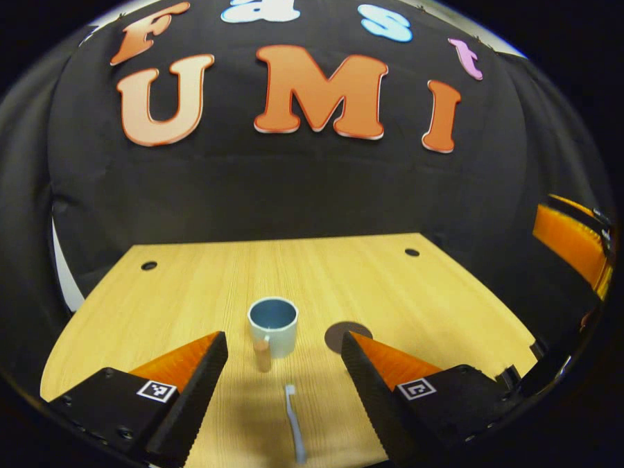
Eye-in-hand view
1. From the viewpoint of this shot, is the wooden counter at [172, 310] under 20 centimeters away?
no
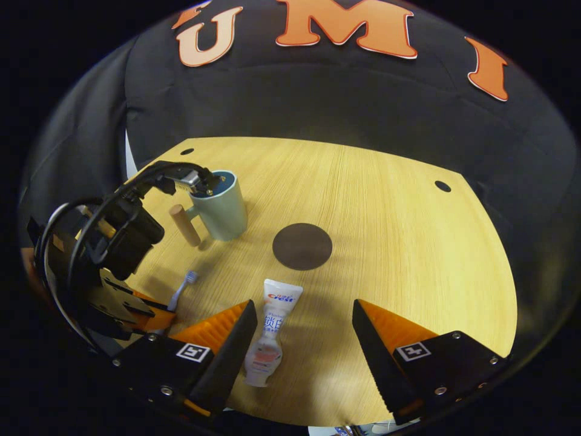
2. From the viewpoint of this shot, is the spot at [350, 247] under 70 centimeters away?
yes
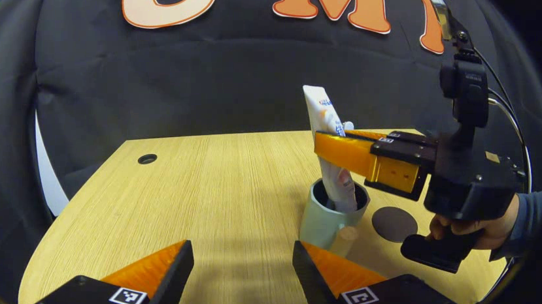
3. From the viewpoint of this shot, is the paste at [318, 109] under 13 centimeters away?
no
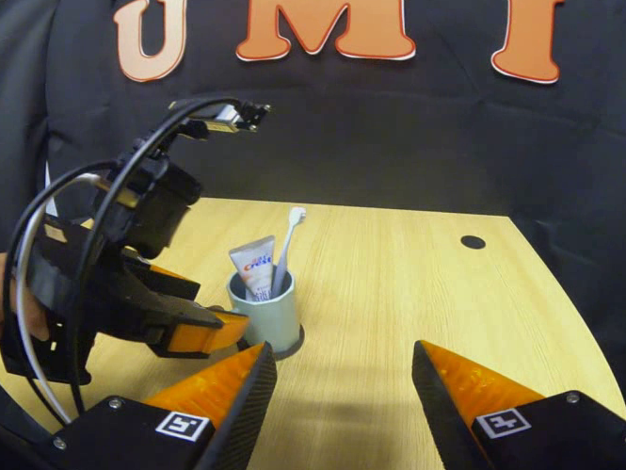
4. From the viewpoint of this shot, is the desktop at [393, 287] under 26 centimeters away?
no
